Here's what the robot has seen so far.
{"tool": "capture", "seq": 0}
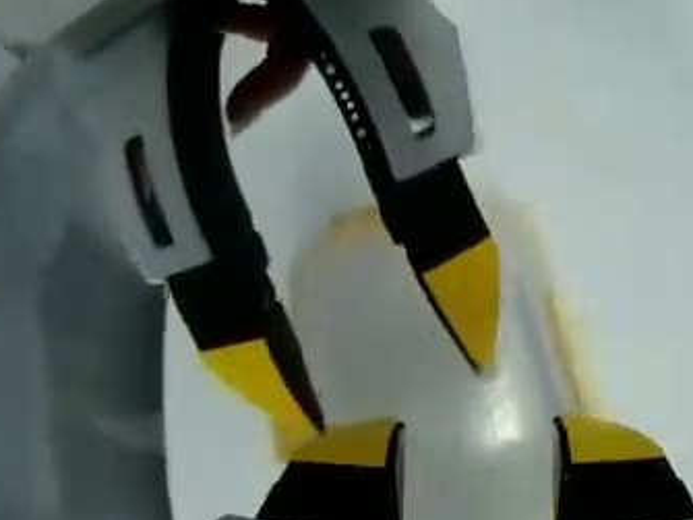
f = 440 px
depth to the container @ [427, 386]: 0.220 m.
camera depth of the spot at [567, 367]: 0.199 m.
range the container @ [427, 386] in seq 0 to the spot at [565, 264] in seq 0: 0.103 m.
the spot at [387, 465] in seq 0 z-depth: 0.086 m.
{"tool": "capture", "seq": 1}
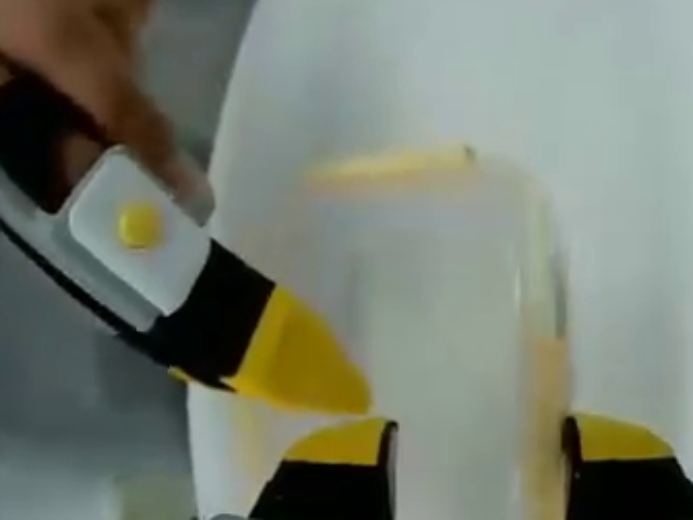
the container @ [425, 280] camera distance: 0.209 m.
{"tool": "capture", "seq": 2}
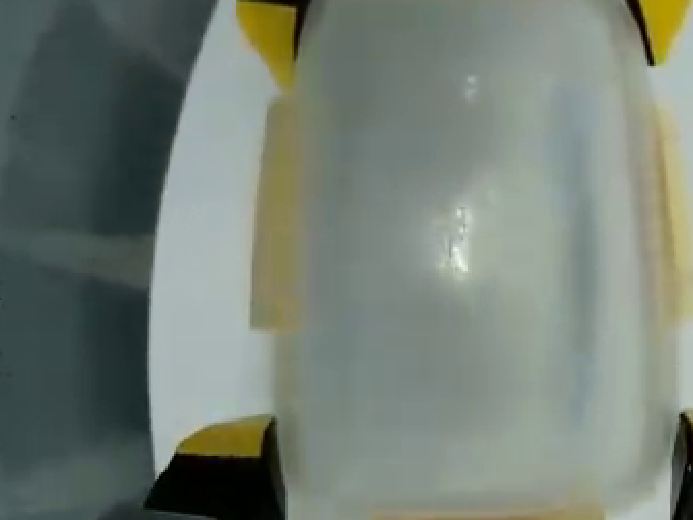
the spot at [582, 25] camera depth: 0.109 m.
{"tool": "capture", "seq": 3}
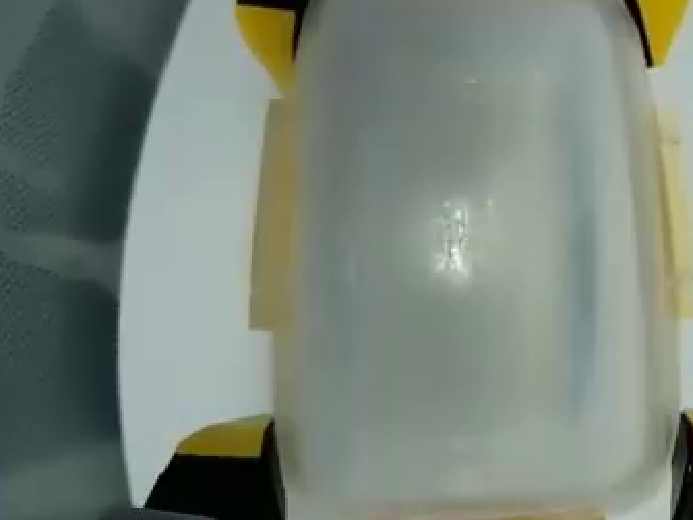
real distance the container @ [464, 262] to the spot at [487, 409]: 0.042 m.
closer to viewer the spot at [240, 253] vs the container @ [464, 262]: The container @ [464, 262].
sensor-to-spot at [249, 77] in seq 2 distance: 0.201 m.
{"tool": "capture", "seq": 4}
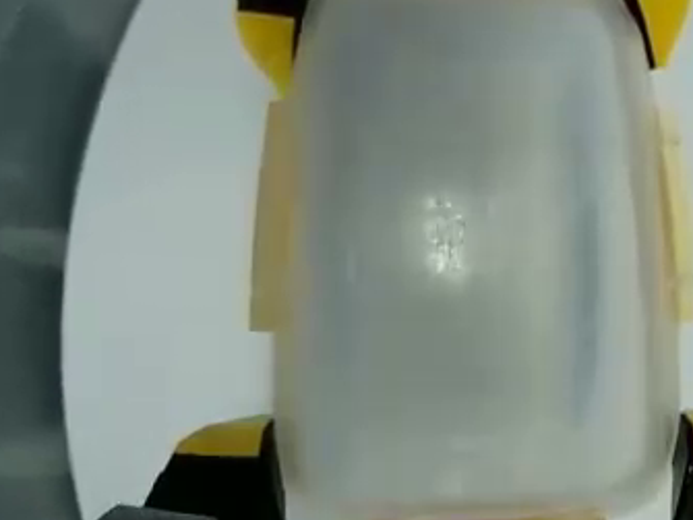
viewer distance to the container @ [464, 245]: 0.117 m.
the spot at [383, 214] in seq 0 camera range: 0.109 m.
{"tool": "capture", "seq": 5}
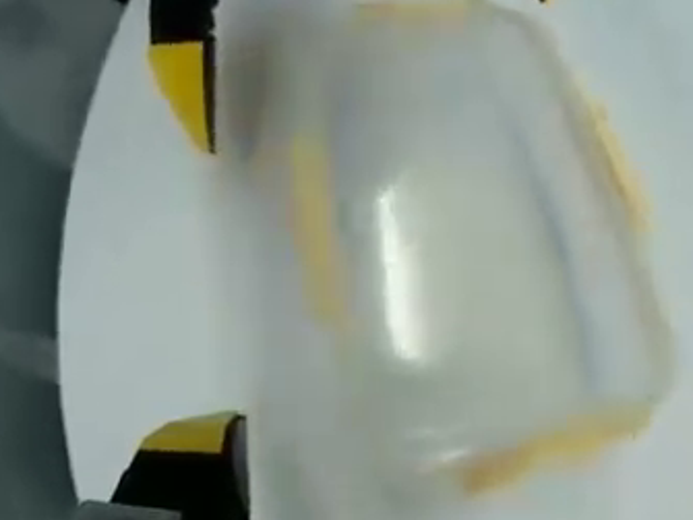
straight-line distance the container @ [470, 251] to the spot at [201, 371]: 0.142 m.
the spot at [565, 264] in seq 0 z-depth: 0.223 m.
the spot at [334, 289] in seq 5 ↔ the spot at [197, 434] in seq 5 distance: 0.113 m.
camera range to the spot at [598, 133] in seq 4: 0.110 m.
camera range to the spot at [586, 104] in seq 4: 0.111 m.
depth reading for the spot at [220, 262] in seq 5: 0.213 m.
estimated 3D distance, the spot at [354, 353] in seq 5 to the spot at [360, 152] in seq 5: 0.100 m.
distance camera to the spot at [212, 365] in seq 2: 0.188 m.
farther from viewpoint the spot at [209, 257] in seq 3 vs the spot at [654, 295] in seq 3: The spot at [209, 257] in seq 3.
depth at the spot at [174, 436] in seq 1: 0.287 m.
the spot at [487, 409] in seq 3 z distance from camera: 0.112 m.
